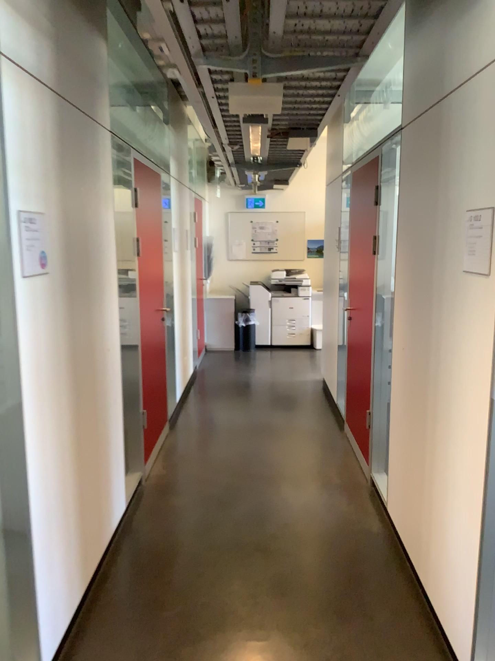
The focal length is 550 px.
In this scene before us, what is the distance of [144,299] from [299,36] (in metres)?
1.94

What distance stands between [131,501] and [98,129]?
2.12m

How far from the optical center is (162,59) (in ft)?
7.45

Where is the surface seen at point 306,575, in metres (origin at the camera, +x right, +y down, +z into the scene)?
(0.29, 1.21, 2.64)

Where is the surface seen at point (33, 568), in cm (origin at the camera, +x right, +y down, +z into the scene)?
(-72, 83, 187)

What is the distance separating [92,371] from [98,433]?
0.29 m

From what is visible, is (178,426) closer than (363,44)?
No

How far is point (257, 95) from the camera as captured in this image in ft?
8.76

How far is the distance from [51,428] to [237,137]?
250cm

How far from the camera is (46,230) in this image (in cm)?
195

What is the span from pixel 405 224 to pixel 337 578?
1733 mm

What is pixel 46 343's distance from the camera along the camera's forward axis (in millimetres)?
1978

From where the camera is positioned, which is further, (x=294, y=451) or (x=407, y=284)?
(x=294, y=451)

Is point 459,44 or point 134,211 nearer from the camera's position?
point 459,44

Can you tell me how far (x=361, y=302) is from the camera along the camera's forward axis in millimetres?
3664

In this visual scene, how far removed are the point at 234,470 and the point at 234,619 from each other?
1510 mm

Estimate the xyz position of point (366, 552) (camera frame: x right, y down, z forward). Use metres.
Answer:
(0.61, 1.17, 2.82)

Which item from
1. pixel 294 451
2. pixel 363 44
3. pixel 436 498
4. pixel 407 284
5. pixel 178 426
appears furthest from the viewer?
pixel 178 426

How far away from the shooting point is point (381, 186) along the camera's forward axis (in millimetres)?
3262

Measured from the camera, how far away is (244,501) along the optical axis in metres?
3.38

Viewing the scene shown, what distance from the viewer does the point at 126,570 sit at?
106 inches

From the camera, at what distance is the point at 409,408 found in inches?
105

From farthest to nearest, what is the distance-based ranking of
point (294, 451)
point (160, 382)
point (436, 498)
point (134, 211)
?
1. point (294, 451)
2. point (160, 382)
3. point (134, 211)
4. point (436, 498)
